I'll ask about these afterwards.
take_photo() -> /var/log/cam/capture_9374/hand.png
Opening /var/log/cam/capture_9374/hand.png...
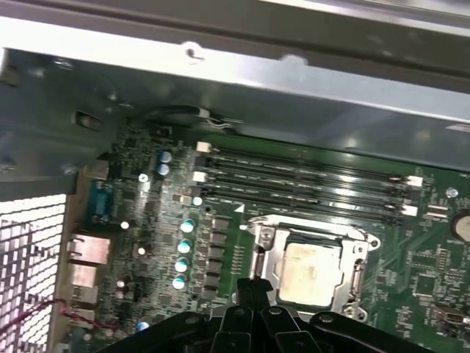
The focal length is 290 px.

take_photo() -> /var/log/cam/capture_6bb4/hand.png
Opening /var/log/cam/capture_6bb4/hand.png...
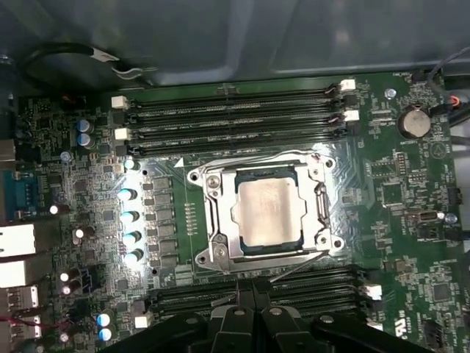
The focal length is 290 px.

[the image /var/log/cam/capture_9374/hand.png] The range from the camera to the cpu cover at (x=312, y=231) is 213 millimetres.
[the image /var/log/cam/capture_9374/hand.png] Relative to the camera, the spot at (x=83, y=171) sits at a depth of 187 millimetres.
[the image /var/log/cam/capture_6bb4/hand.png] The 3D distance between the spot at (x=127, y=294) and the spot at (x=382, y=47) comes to 224 millimetres.
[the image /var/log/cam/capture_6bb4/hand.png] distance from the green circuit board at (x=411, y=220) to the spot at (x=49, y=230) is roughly 243 millimetres
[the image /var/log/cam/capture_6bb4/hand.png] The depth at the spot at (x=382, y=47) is 176 millimetres.
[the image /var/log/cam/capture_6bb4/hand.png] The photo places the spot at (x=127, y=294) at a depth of 190 millimetres.
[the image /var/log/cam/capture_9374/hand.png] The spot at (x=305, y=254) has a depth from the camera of 208 millimetres.
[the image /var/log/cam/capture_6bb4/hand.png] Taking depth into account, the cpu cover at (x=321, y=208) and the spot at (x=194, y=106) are 110 millimetres apart.
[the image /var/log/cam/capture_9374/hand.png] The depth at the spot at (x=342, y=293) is 210 millimetres.
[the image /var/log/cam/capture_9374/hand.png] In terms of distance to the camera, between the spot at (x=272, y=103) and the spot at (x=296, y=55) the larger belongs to the spot at (x=272, y=103).
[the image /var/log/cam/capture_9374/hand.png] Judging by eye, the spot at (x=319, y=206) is 214 millimetres from the camera.
